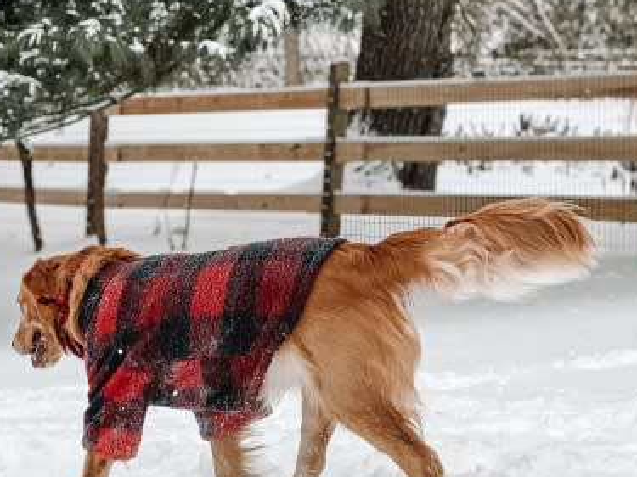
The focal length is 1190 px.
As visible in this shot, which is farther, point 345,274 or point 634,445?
point 634,445

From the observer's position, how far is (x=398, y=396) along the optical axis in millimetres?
3559

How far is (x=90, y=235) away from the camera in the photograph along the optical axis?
1143 centimetres

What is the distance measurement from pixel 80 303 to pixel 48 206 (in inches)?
387

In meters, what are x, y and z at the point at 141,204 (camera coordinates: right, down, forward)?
(-1.68, -0.32, 11.27)

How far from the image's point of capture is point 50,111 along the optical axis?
798 cm

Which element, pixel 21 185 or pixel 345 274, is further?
pixel 21 185

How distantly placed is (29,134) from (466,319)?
129 inches

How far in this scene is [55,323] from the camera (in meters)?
4.16

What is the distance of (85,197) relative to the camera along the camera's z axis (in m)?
11.8

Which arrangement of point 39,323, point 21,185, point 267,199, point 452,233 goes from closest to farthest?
point 452,233
point 39,323
point 267,199
point 21,185

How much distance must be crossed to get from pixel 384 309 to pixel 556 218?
569 millimetres

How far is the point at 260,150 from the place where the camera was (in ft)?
33.8

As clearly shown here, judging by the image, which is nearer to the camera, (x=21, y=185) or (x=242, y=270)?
(x=242, y=270)

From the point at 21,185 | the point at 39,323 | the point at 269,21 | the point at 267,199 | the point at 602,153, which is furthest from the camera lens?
the point at 21,185

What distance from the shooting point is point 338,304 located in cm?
353

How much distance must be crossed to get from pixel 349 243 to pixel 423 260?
0.25 metres

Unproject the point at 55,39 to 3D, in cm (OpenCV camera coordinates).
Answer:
(-161, -121, 724)

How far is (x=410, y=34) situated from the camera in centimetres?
1000

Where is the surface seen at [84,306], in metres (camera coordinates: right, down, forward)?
(-0.79, 0.23, 3.96)

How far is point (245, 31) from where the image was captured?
723cm

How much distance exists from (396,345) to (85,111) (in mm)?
5187

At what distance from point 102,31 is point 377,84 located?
2.78 metres
